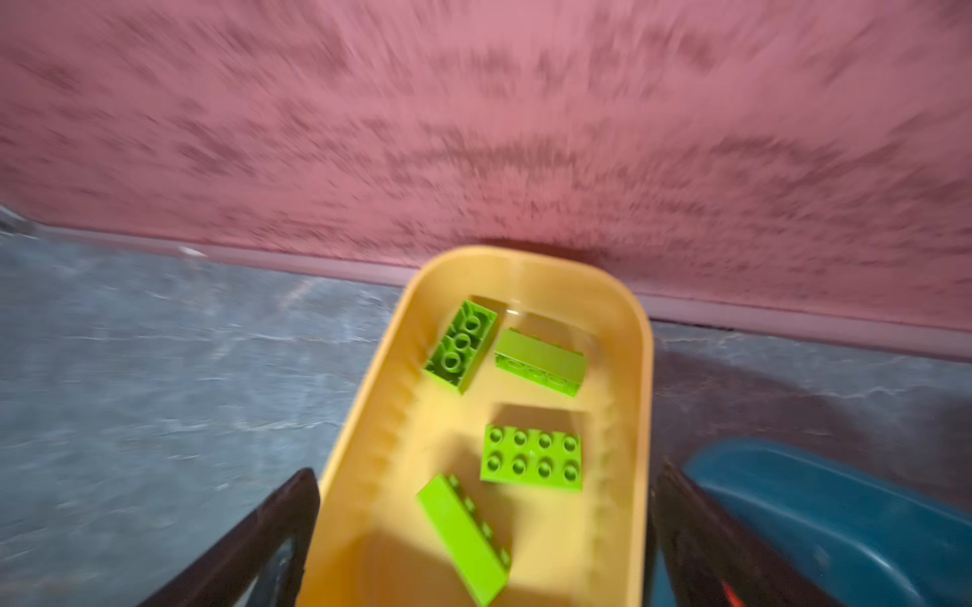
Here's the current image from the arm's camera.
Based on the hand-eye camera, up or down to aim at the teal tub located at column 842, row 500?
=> down
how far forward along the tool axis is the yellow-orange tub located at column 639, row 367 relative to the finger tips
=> 9.9 centimeters
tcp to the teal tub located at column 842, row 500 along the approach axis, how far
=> 5.1 centimeters
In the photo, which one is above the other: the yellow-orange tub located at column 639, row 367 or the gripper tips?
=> the yellow-orange tub located at column 639, row 367
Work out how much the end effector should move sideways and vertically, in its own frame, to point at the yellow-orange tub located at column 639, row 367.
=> right 9.6 centimeters, then down 4.0 centimeters
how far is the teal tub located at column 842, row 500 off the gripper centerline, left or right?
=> right 19.1 centimeters
